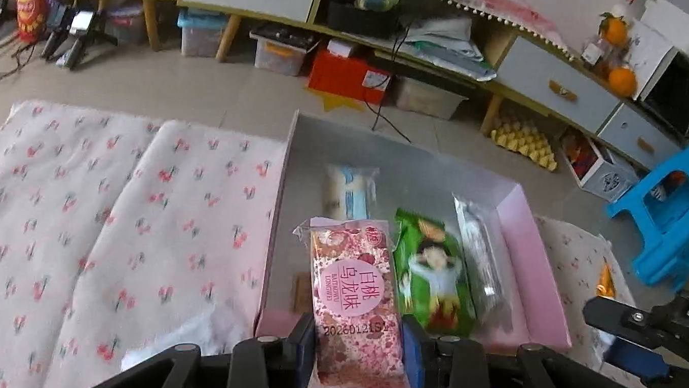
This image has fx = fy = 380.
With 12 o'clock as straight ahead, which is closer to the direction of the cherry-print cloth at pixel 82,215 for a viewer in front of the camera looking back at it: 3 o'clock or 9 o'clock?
3 o'clock.
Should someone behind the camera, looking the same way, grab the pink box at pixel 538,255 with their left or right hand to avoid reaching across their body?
Right.
